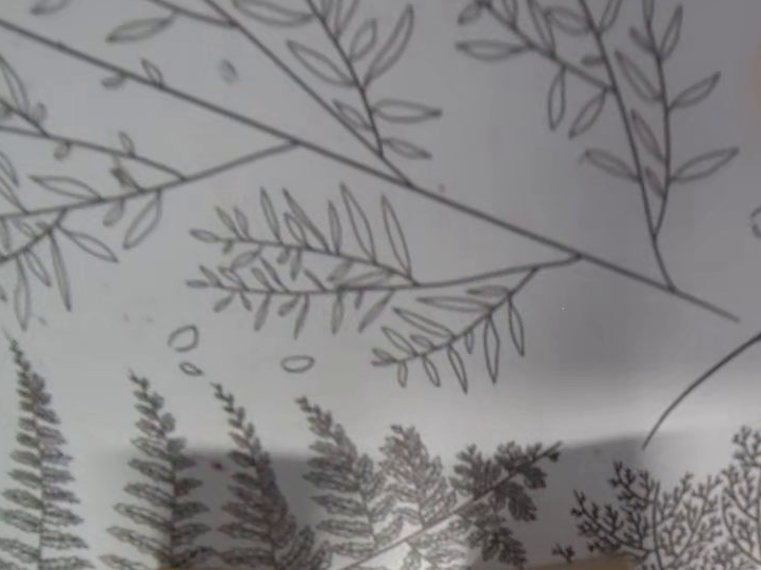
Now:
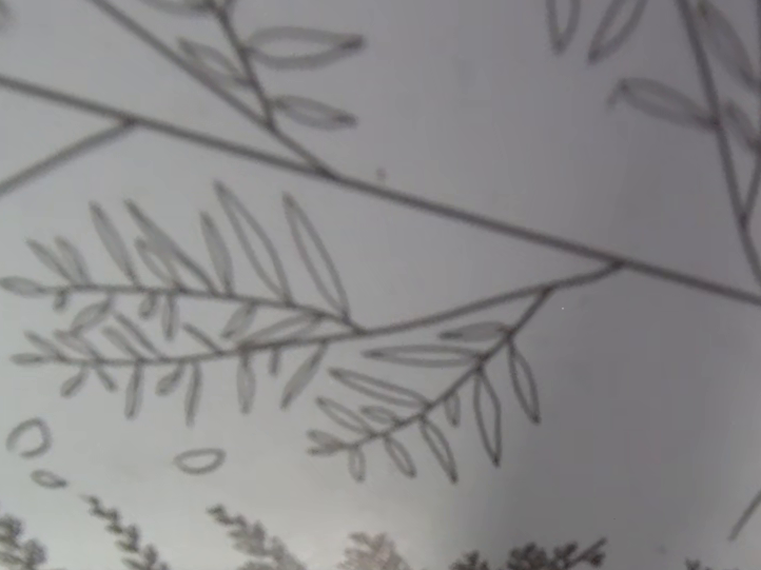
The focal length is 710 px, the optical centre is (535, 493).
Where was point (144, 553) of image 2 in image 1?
[245, 429]
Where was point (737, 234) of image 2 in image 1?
[650, 245]
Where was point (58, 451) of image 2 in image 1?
[201, 349]
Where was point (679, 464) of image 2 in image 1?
[611, 391]
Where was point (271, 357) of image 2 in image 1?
[356, 296]
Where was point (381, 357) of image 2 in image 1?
[427, 302]
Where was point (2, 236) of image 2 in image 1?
[199, 203]
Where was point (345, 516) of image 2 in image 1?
[388, 412]
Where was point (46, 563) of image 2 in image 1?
[173, 431]
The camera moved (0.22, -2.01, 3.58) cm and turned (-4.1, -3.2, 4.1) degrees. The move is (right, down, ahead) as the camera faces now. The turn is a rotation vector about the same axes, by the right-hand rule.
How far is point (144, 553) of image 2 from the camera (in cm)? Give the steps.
Match in image 1: (245, 429)
Lens distortion: small
Corrected for the turn = (245, 429) rotated by (4.1, 3.2, -4.1) degrees = (283, 399)
Disparity in y = 399 - 553 = -154 px
Pixels from centre = 399 - 493 = -94 px
Depth = (focal length * move down - pixels from centre * move ahead) / disparity = (710 * (-2.01) - (-94) * 3.58) / (-154) = (-1427.1 - (-336.52)) / (-154) = -1090.58 / (-154) = 7.1 cm
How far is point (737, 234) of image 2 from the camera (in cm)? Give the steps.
Match in image 1: (650, 245)
Lens distortion: small, but non-square pixels can throw off triangulation
Depth ≈ 5.8 cm
